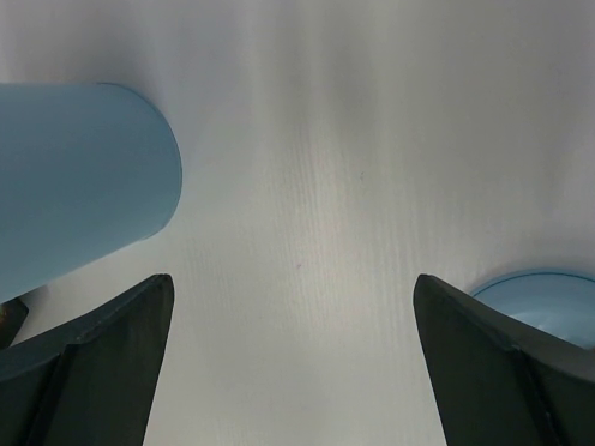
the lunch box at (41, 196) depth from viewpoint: 20.0cm
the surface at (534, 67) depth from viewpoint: 20.9cm
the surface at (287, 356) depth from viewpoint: 29.9cm
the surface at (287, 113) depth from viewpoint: 25.7cm
